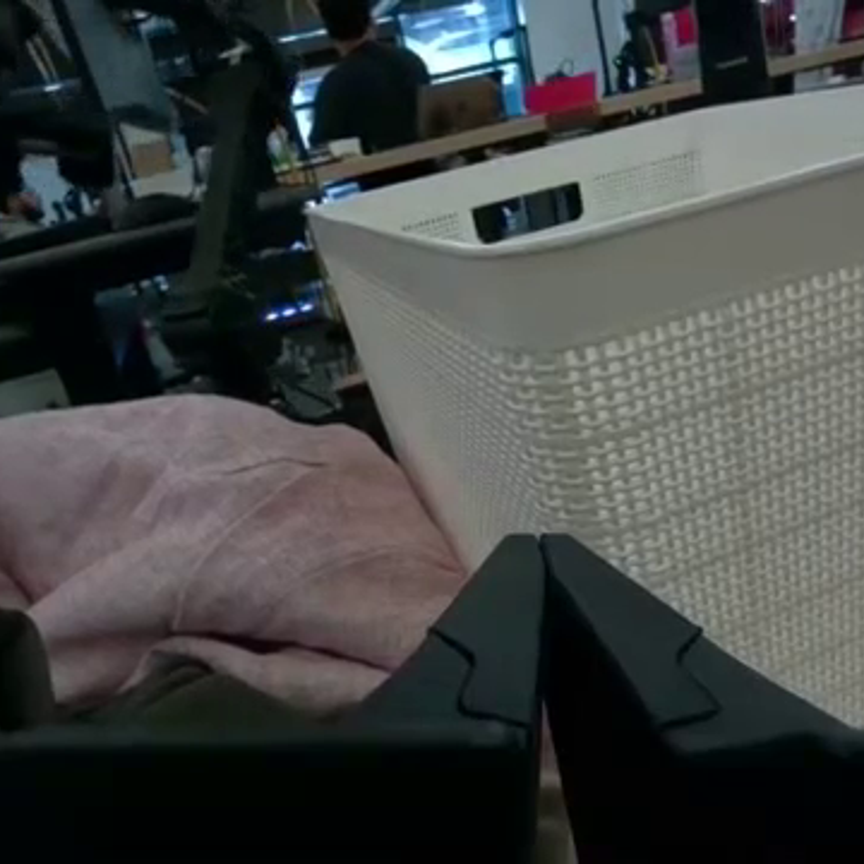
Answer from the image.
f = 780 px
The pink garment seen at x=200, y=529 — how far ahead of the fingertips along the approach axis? 8.6 in
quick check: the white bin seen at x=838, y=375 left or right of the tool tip right
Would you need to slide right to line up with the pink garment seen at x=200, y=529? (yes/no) no
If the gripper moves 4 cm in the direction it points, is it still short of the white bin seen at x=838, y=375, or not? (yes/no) yes
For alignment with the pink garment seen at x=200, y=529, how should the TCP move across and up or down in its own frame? left 5.2 in, then down 4.3 in
